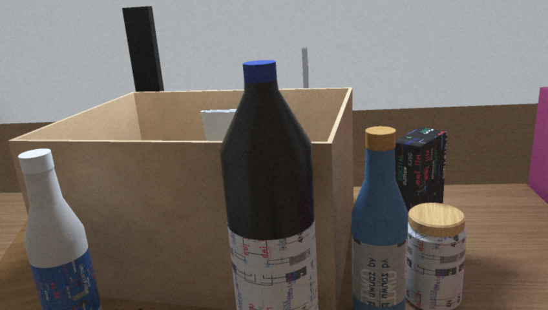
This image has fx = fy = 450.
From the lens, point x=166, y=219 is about 546 mm away.
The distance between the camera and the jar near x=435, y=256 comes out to 510 mm.
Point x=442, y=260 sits 510 mm from the camera.
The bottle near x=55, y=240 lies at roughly 469 mm from the camera.
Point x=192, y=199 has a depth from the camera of 529 mm.
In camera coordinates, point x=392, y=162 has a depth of 461 mm.
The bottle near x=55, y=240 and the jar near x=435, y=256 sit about 410 mm from each other.
